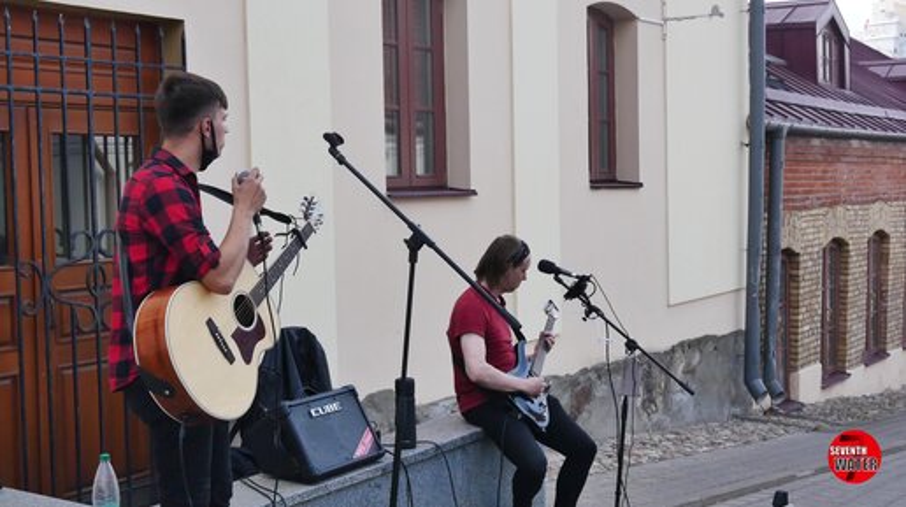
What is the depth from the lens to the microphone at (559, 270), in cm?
564.1
